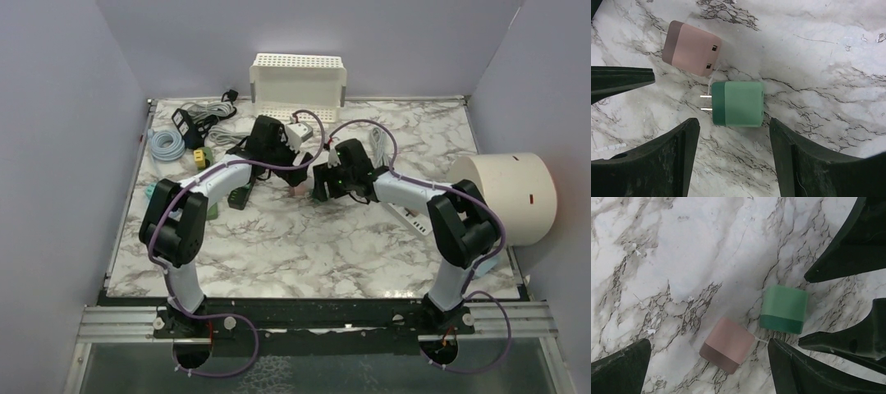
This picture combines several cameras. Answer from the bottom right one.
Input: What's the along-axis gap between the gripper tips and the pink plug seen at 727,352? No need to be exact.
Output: roughly 1 inch
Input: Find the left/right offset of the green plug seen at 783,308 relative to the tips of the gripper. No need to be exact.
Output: right: 3 inches
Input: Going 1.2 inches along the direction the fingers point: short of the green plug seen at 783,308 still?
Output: yes
